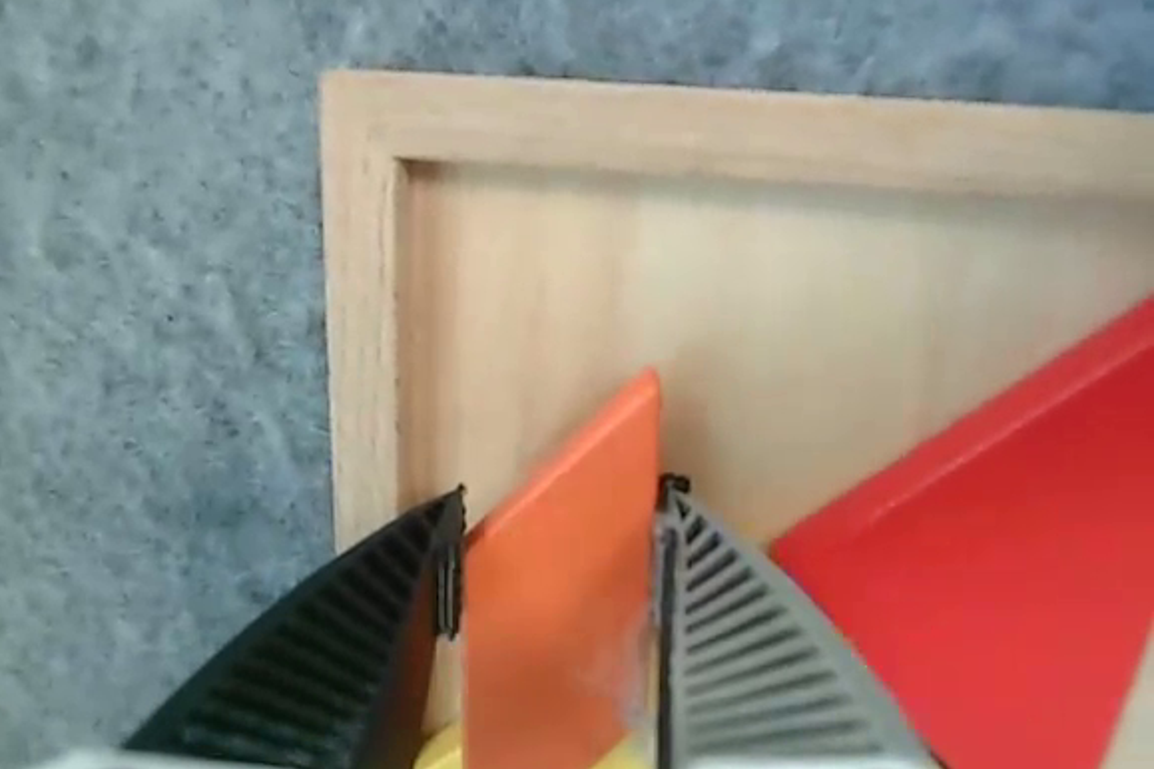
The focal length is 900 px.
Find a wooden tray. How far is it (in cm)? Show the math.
Position in the image: (832, 269)
Edge pixels: (327, 308), (1125, 308)
Apparent size = 1125 - 327 = 798 px
Real size ~ 10.0 cm
Depth = focal length * real size / apparent size = 900 * 10.0 / 798 = 11.3 cm
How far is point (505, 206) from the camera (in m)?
0.12
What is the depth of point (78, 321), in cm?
13.6
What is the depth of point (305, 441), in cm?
13.8
